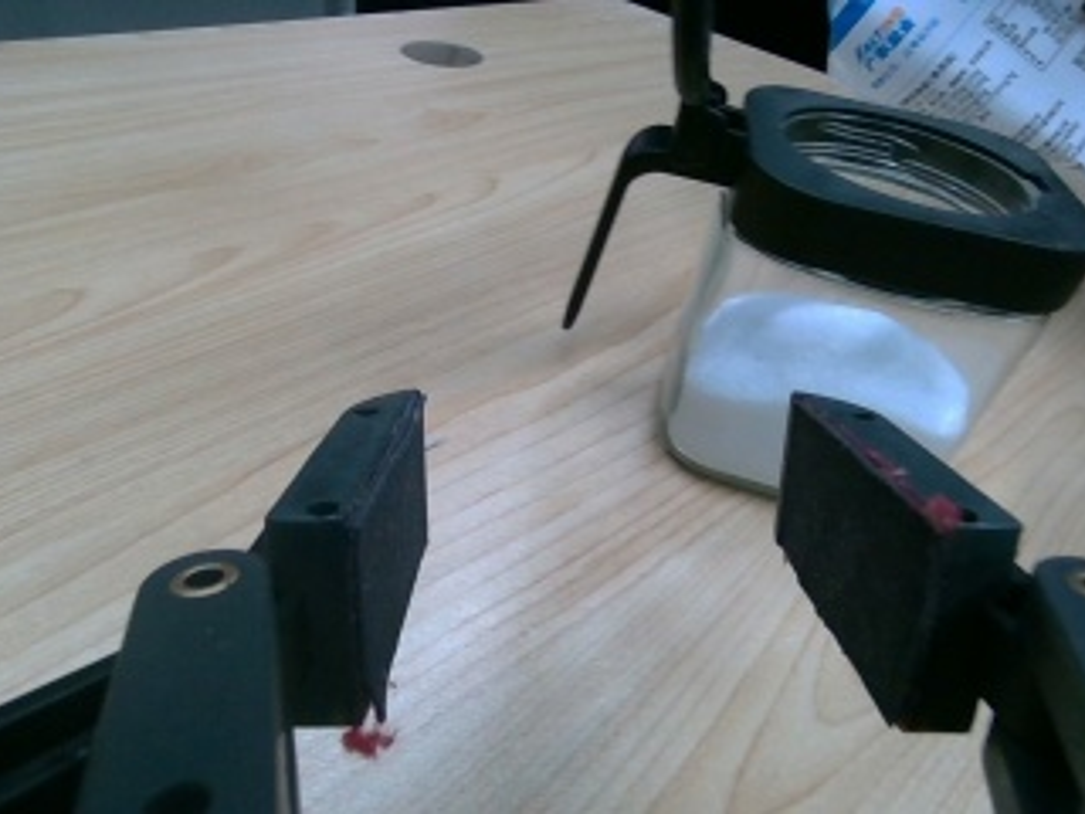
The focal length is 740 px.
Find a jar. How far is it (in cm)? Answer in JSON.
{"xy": [903, 245], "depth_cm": 14.1}
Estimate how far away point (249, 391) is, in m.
0.198
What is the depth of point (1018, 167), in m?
0.169
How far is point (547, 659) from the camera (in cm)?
15.0
